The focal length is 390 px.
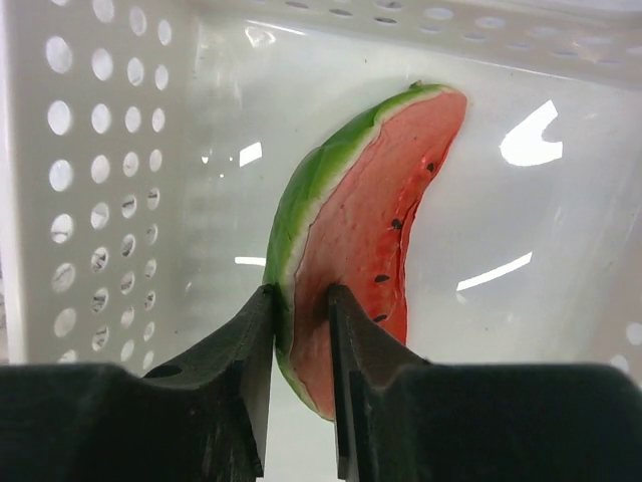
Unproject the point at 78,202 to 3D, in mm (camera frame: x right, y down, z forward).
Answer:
(-72, -12, 114)

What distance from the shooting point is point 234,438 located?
0.203 ft

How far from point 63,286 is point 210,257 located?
72mm

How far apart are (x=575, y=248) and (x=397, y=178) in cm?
8.6

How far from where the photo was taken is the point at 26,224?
0.322ft

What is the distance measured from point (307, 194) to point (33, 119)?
74 mm

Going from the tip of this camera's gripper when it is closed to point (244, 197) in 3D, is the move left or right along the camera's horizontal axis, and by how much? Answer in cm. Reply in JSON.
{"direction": "left", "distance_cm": 2.9}

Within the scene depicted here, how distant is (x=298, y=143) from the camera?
16.2 centimetres

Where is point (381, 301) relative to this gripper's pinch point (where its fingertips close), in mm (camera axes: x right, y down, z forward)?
(29, 4, 8)

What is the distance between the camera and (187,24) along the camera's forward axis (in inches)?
5.80

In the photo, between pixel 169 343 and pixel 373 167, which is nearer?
pixel 373 167

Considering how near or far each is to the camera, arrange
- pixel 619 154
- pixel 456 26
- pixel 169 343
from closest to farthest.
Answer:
pixel 456 26 → pixel 619 154 → pixel 169 343

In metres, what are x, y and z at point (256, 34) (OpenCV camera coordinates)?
(-0.026, -0.081, 0.151)

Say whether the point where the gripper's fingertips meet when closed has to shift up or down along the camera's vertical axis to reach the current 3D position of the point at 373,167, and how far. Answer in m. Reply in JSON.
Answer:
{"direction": "up", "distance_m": 0.046}

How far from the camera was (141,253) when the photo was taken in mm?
152

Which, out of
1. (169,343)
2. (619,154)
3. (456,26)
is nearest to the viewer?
(456,26)

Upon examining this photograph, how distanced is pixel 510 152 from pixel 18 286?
0.555 ft

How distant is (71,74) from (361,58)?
0.321 ft

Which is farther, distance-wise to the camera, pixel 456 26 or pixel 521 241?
pixel 521 241

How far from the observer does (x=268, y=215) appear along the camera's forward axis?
172mm

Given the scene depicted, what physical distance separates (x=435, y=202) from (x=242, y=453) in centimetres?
12.6

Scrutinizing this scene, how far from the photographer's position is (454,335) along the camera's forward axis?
181 mm

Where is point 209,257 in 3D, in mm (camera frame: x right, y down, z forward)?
(-53, 6, 182)

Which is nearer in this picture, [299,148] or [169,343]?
[299,148]

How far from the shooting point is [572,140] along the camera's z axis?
0.496 ft

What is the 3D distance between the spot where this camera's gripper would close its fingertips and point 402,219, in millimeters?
46

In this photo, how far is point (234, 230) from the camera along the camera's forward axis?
0.578 feet
